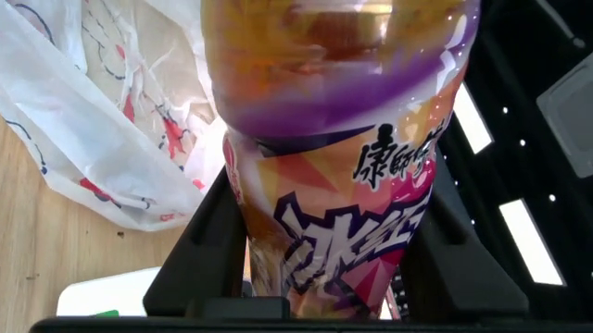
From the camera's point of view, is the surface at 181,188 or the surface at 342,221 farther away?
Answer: It's the surface at 181,188.
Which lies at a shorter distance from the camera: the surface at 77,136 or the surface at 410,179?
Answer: The surface at 410,179.
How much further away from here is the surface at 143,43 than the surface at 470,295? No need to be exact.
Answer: Around 10 inches, I think.
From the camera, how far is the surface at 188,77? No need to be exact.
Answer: It's 16 inches away.
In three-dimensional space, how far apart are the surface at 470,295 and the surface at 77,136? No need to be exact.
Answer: About 8 inches apart.
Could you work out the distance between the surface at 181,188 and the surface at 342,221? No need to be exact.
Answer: Close to 8 inches.
